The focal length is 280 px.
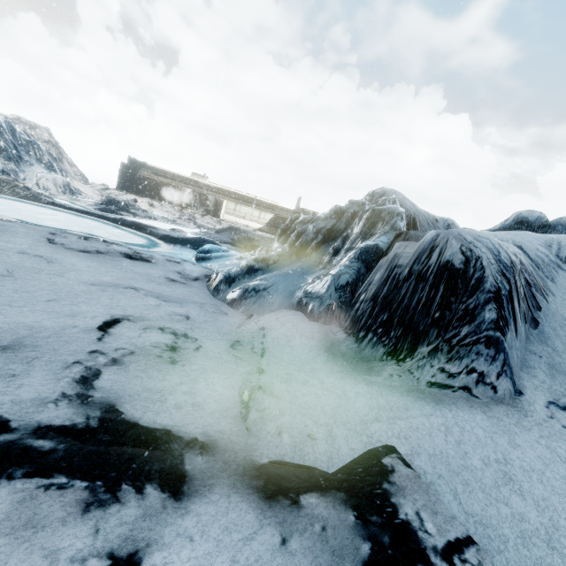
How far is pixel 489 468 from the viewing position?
2.79m

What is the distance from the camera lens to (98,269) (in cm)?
802

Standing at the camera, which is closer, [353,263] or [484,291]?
[484,291]

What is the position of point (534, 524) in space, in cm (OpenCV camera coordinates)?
(207, 199, 233)

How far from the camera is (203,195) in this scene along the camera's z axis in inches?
1838

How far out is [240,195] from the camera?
42.0 m

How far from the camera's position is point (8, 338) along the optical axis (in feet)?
12.5

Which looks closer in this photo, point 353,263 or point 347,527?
point 347,527

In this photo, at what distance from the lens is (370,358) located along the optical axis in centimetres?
513

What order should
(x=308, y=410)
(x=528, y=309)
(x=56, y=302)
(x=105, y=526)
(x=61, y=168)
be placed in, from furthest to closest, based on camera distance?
(x=61, y=168) > (x=56, y=302) > (x=528, y=309) > (x=308, y=410) > (x=105, y=526)

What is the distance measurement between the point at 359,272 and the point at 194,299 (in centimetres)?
449

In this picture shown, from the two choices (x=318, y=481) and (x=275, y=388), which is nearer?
(x=318, y=481)

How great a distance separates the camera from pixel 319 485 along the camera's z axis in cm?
262

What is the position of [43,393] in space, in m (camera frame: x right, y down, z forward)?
(-2.45, 1.13, 2.89)

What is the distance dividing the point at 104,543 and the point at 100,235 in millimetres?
14909

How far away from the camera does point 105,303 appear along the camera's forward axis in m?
5.81

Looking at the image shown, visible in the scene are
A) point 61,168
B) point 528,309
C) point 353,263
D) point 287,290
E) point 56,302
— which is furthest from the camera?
point 61,168

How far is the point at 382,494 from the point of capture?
8.20 ft

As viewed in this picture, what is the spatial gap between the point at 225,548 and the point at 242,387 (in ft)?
7.70

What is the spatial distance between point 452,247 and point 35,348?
20.7 feet

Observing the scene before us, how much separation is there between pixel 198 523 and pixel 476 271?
15.9ft

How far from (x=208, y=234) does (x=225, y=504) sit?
2385 cm

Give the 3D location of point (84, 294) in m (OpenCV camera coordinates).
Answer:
(-4.22, 0.23, 6.01)
